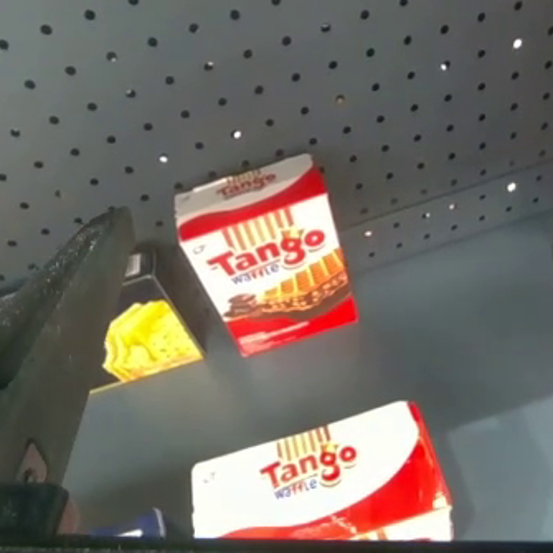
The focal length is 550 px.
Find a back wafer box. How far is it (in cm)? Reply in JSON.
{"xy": [255, 220], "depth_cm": 34.4}
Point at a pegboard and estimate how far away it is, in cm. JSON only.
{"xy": [45, 89], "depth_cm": 31.3}
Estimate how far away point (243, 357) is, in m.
0.437
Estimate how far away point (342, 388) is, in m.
0.399
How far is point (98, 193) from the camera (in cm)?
36.8
